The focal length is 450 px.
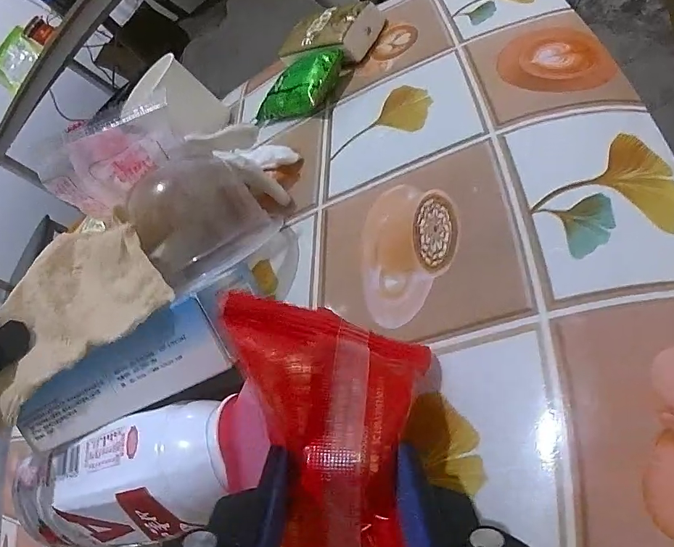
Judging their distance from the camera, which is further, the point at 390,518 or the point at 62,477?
the point at 62,477

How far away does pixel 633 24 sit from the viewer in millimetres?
768

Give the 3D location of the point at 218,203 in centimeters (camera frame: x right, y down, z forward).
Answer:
(-6.1, -3.8, 22.6)

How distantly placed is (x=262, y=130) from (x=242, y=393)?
251mm

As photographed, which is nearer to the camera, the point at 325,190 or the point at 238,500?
the point at 238,500

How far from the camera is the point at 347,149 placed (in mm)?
257

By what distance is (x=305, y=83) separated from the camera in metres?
0.295

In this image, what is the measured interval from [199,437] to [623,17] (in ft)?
3.975

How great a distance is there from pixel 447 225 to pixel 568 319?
6.8cm

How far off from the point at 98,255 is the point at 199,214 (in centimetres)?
5.6

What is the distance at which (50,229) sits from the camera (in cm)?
127.2

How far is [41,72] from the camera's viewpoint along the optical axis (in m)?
0.818

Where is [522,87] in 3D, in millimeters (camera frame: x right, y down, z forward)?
(92, -98, 201)

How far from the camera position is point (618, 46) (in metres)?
0.766

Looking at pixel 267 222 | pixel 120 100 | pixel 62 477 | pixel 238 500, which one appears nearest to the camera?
pixel 238 500

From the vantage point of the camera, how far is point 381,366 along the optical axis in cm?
11.9

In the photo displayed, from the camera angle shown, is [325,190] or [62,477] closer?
[62,477]

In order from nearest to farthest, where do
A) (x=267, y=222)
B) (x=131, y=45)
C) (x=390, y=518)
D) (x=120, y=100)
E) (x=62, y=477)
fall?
(x=390, y=518), (x=62, y=477), (x=267, y=222), (x=120, y=100), (x=131, y=45)

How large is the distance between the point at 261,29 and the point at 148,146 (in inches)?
48.52

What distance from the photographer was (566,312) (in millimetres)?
135

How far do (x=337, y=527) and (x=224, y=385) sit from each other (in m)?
0.075

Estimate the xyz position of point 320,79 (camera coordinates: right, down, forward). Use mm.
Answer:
(-11, -137, 292)

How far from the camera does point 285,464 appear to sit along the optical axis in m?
0.102
